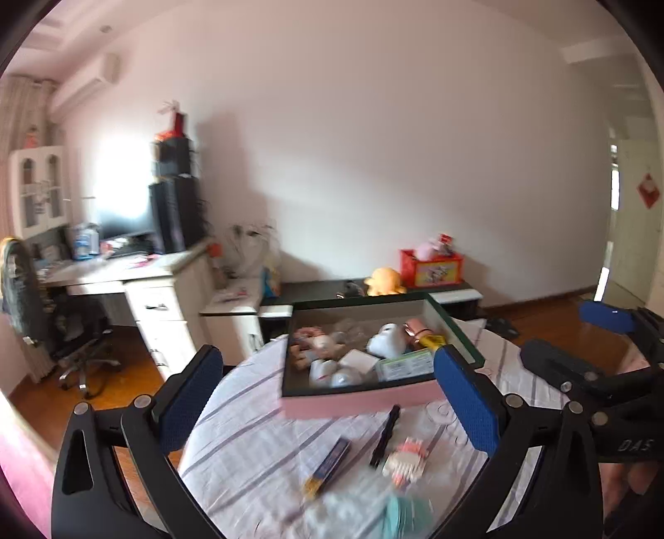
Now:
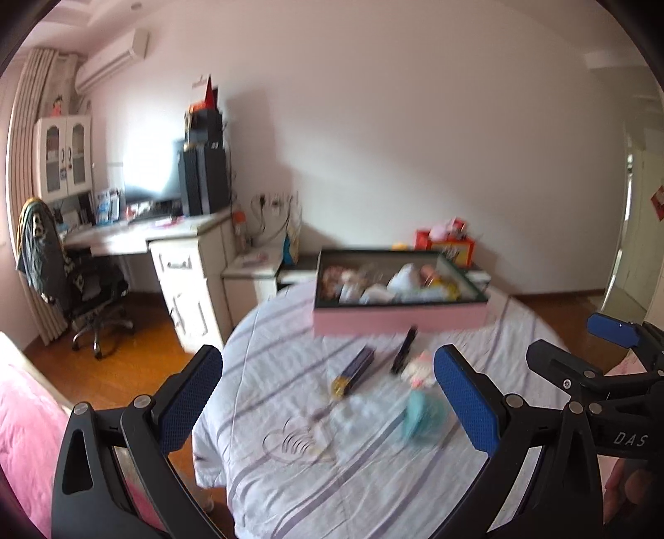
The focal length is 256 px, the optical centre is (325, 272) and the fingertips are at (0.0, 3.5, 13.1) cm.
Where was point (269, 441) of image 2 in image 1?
out of view
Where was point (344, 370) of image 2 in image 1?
[317, 470]
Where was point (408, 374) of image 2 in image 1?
[389, 470]
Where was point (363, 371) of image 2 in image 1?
[338, 466]
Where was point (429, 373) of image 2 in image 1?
[412, 468]
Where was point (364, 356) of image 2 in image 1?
[339, 451]
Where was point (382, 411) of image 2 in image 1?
[360, 512]
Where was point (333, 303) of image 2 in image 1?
[303, 380]
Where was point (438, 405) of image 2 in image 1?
[419, 508]
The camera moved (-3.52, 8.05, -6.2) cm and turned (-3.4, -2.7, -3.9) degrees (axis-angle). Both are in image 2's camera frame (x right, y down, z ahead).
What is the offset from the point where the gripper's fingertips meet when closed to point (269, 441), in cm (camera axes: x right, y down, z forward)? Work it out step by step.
In image 1: out of view, so can't triangulate
Depth ≈ 20.8 cm
Right of the camera ≈ -5.5 cm
Down from the camera ≈ 16.7 cm
From the fingertips = (right, down, depth) - fingertips = (-5.5, 16.7, 20.8) - (0.0, 3.5, 13.1) = (-5.5, 13.2, 7.7) cm
Would closing now pinch that exact spot? no
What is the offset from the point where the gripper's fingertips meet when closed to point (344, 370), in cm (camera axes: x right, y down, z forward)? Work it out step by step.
In image 1: (317, 470)
Lens distortion: too large to triangulate
Depth ≈ 28.4 cm
Right of the camera ≈ 2.2 cm
Down from the camera ≈ 11.5 cm
From the fingertips = (right, down, depth) - fingertips = (2.2, 11.5, 28.4) - (0.0, 3.5, 13.1) = (2.2, 8.0, 15.3) cm
Would closing now pinch that exact spot? no
